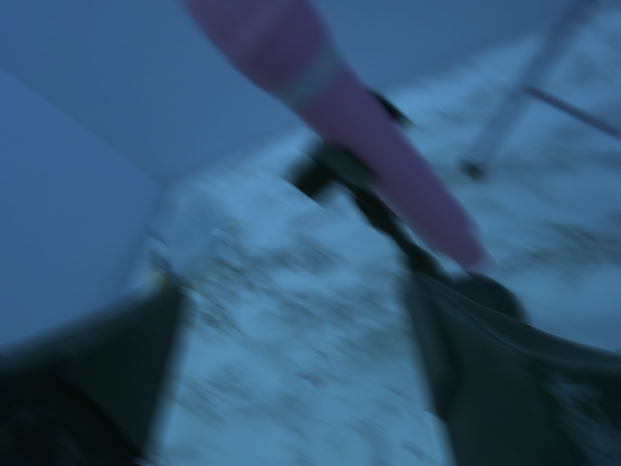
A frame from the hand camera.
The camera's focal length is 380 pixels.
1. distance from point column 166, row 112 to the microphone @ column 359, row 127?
76.1 cm
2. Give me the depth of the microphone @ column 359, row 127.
18.1 cm
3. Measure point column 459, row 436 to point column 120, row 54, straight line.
84.0 cm
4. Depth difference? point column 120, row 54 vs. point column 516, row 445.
64.6 cm
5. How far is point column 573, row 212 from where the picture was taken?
39.7 cm
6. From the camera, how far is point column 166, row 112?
82.4 cm
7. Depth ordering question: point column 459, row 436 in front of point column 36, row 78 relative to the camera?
Yes
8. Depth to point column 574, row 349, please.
7.6 cm
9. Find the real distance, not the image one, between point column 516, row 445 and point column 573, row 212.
40.6 cm
